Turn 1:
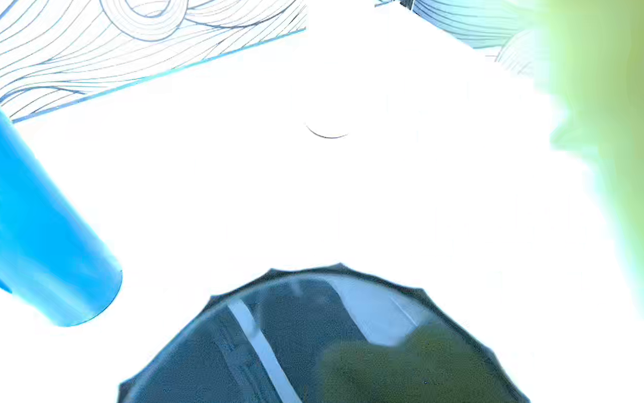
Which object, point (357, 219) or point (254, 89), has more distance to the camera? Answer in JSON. {"estimate": "point (254, 89)"}
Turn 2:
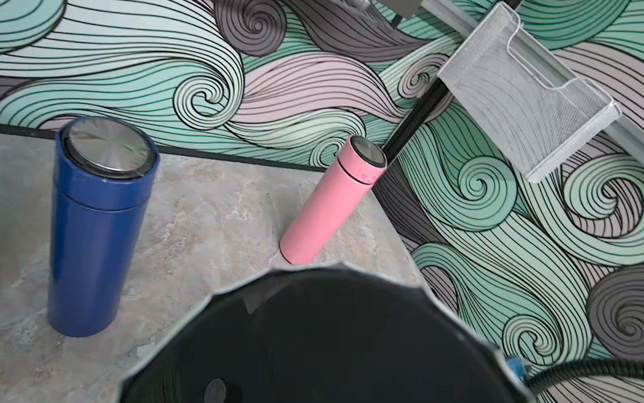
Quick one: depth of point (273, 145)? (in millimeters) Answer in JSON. {"estimate_mm": 732}
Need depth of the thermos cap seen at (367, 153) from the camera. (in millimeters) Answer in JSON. {"estimate_mm": 449}
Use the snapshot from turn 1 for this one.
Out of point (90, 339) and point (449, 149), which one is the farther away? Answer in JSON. {"estimate": "point (449, 149)"}
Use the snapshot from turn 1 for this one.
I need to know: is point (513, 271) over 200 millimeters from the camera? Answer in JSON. {"estimate": true}
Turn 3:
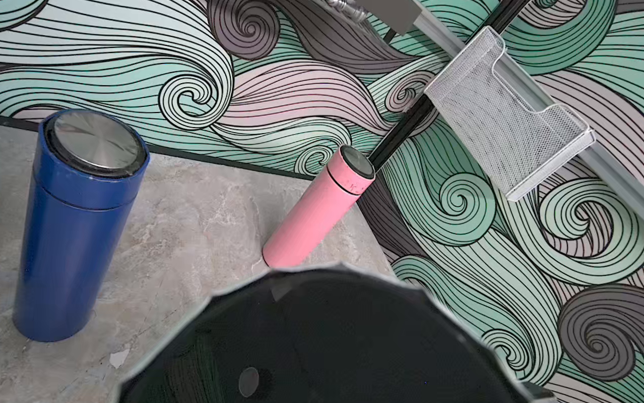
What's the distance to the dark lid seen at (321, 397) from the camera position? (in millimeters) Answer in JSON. {"estimate_mm": 90}
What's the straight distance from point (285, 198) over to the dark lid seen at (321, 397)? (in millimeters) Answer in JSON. {"estimate_mm": 615}
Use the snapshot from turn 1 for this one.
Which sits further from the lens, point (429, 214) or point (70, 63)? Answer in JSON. {"estimate": "point (70, 63)"}
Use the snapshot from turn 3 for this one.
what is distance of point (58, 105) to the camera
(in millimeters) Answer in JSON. {"estimate_mm": 489}
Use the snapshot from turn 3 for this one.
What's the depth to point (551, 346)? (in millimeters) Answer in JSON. {"estimate_mm": 615}
